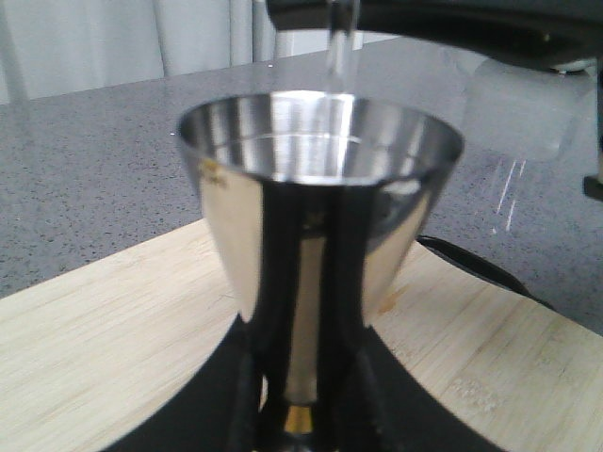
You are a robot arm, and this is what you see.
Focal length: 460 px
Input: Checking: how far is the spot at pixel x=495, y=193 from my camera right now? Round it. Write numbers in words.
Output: Forty-two centimetres.
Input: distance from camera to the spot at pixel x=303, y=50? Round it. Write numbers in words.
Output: Eighty centimetres.
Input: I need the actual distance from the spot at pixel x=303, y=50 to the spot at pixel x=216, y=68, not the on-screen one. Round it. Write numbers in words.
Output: Nineteen centimetres.
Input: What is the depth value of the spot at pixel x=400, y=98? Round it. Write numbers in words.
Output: Sixty-four centimetres.
